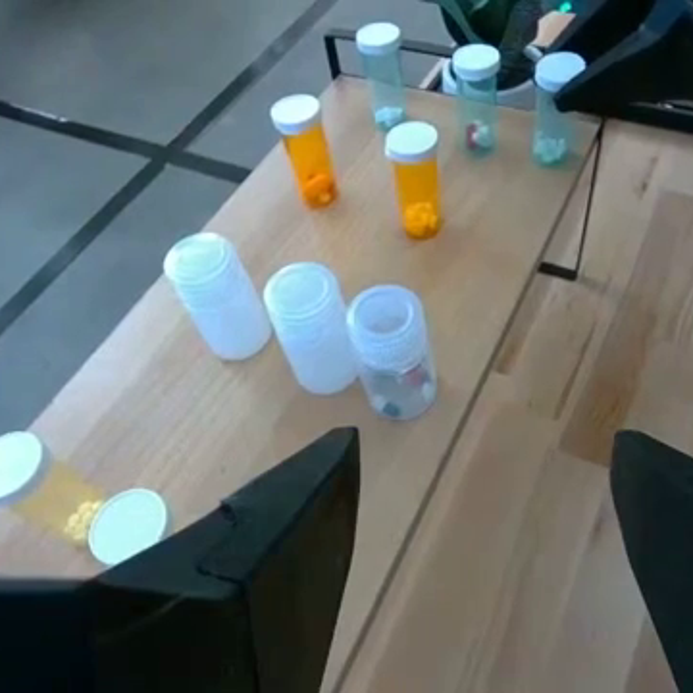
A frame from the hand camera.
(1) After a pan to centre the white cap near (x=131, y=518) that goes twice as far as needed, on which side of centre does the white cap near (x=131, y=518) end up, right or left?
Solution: right
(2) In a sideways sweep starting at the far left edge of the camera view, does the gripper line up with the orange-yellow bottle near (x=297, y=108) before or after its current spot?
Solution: before
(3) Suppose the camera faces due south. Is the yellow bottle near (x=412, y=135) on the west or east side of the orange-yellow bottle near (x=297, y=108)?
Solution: west
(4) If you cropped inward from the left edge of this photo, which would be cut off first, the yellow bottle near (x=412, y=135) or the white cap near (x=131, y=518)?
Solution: the white cap
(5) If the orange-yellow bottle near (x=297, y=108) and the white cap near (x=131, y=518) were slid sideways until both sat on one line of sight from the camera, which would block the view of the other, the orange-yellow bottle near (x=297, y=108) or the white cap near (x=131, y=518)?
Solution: the white cap
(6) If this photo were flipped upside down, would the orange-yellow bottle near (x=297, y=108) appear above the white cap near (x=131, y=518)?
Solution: no
